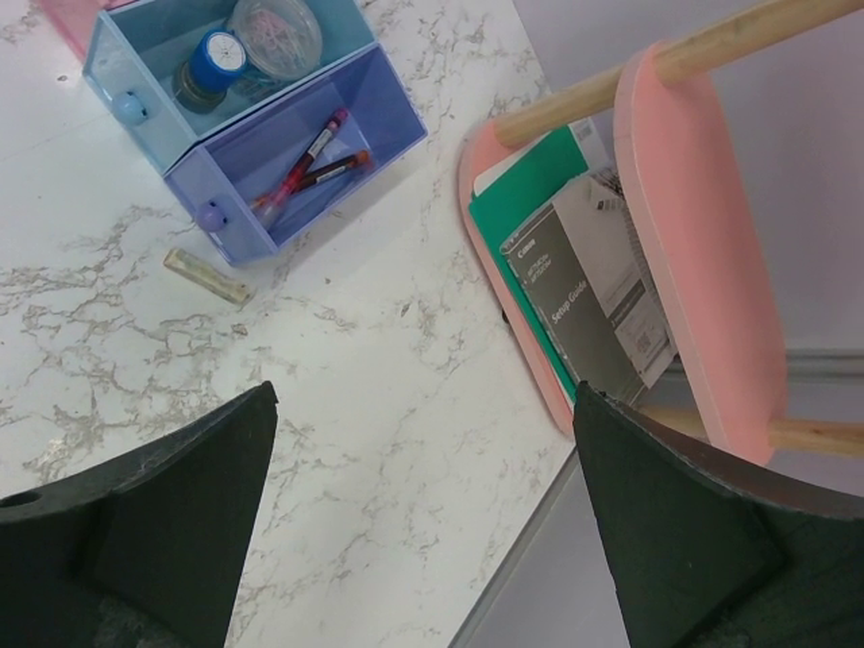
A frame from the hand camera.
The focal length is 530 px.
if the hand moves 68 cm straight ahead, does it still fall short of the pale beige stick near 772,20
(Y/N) N
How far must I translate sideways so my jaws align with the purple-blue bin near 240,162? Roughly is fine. 13 cm left
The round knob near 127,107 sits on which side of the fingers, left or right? left
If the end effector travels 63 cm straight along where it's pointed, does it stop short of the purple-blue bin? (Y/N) N
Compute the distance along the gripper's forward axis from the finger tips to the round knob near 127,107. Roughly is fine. 21 cm
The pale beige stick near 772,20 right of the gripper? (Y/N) Y
